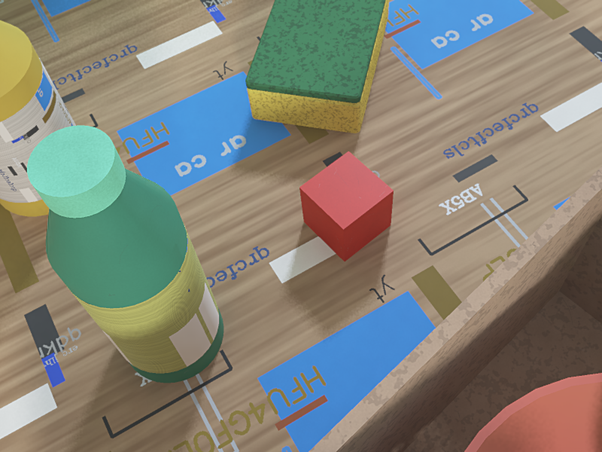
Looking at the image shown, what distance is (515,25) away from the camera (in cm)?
46.3

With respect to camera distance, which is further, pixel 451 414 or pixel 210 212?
pixel 210 212

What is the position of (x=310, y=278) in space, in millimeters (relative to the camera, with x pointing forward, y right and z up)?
(376, 5, -28)

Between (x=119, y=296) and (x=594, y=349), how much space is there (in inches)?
9.05

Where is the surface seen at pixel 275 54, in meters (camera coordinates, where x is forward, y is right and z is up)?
(0.417, -0.016, 0.103)

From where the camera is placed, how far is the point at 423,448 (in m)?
0.323

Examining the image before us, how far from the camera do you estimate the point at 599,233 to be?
11.99 inches

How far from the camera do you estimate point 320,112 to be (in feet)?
1.357

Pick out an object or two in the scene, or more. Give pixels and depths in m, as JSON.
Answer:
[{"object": "bottle", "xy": [126, 255], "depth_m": 0.254}]

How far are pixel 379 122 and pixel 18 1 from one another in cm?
28.8

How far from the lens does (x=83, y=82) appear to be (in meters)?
0.464

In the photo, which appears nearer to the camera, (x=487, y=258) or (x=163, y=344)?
(x=163, y=344)

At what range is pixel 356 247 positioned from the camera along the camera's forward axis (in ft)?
1.237

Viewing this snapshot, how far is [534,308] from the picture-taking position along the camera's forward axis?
33.3cm

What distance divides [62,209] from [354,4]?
266mm

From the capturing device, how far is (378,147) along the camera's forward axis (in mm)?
419

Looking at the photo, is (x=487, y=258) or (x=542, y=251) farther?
(x=487, y=258)

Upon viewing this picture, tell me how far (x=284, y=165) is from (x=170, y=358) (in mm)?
144
